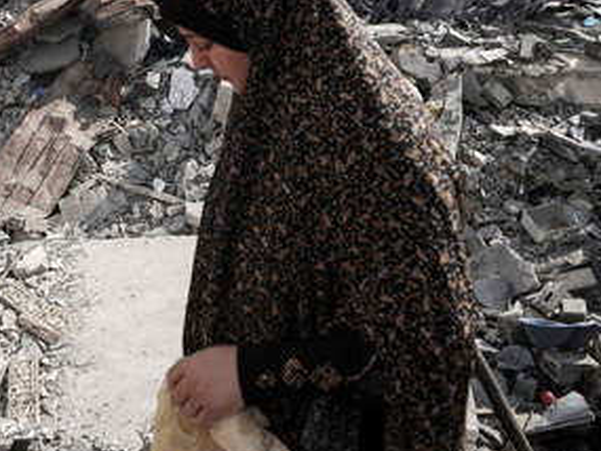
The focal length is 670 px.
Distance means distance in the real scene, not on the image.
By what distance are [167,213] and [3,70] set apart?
324cm

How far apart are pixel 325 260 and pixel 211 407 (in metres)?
0.41

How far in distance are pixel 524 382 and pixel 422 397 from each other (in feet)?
11.5

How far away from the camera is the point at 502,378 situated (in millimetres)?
4871

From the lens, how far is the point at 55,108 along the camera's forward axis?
7483 millimetres

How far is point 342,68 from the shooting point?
4.65 feet

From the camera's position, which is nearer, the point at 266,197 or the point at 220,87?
the point at 266,197

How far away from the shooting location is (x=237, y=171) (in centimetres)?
156

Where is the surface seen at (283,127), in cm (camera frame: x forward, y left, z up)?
(146, 4, 22)

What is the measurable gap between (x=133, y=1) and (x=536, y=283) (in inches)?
213

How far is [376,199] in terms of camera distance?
1.39 m

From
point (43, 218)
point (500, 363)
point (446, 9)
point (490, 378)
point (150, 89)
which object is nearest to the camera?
point (490, 378)

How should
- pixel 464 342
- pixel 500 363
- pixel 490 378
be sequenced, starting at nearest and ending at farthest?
pixel 464 342
pixel 490 378
pixel 500 363

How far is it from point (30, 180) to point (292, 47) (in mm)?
6194

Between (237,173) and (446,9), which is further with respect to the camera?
(446,9)

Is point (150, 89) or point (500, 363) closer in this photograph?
point (500, 363)

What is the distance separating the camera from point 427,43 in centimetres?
924

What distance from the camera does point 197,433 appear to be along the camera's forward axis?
165cm

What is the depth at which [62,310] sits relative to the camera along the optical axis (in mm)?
4731

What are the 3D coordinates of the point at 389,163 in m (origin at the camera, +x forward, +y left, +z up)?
(1.38, -0.17, 0.13)

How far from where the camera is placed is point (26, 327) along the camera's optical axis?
4528 millimetres

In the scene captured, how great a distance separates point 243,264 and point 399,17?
1185 centimetres

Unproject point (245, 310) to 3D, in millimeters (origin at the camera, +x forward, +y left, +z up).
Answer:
(1582, 136, -195)
